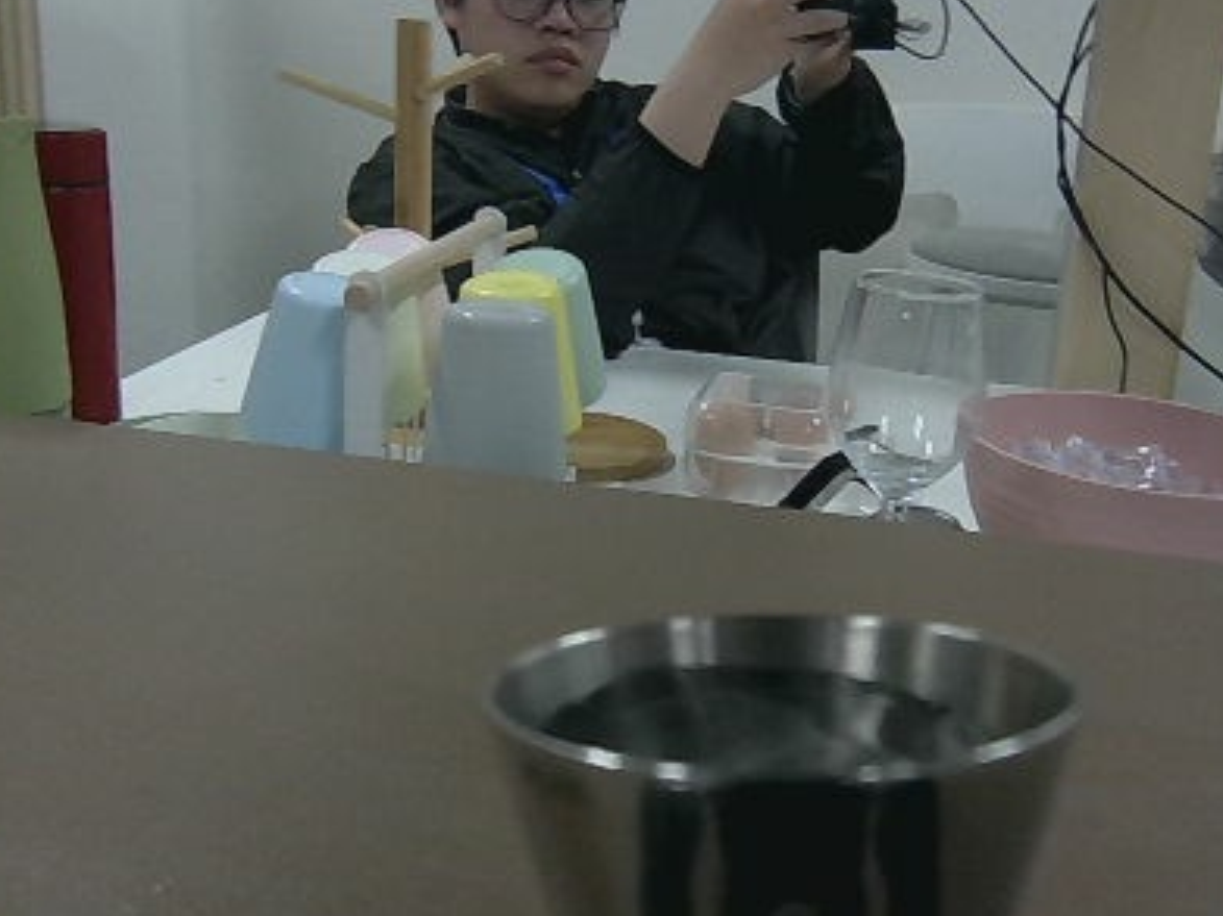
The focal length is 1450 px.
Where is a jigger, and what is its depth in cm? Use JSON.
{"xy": [786, 814], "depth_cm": 9.4}
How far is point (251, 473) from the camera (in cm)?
64.1
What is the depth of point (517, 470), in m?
0.73
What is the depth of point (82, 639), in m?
0.48
